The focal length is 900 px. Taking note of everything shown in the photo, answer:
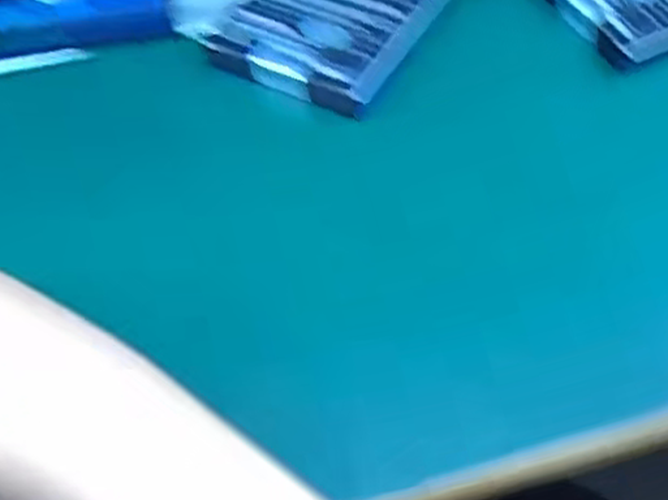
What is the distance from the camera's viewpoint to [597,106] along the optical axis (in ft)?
1.64

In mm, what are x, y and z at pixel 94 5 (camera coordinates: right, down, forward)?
(-132, -137, 528)

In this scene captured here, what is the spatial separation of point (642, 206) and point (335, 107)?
21.8 centimetres

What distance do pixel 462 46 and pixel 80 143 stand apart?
23.1 cm

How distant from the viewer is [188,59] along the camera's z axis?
0.51 metres

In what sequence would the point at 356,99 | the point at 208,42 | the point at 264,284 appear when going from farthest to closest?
the point at 264,284 → the point at 208,42 → the point at 356,99

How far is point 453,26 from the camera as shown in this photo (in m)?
0.48

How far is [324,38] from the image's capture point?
49.1 centimetres

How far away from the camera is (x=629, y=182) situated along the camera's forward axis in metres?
0.54

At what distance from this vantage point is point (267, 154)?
20.53 inches

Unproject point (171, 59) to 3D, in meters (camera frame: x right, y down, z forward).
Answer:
(-0.088, -0.105, 0.513)

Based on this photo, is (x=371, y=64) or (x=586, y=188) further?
(x=586, y=188)

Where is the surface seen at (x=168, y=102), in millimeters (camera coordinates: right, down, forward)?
(-92, -83, 525)

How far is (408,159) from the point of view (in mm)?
510

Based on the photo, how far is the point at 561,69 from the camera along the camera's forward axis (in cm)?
49.1

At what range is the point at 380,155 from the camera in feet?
1.66

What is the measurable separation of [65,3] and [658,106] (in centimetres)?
33.7

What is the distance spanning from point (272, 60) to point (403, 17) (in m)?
0.07

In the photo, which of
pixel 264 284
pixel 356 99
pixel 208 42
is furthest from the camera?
pixel 264 284

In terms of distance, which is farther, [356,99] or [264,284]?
[264,284]

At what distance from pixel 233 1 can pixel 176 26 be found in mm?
36

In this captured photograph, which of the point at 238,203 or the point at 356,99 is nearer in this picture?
the point at 356,99
